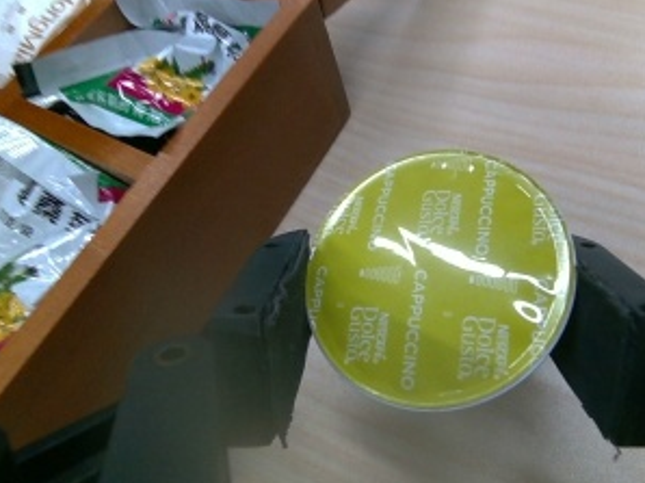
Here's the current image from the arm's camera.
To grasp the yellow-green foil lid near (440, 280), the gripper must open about 4.8 cm.
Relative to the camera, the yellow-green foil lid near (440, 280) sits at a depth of 8.3 cm.
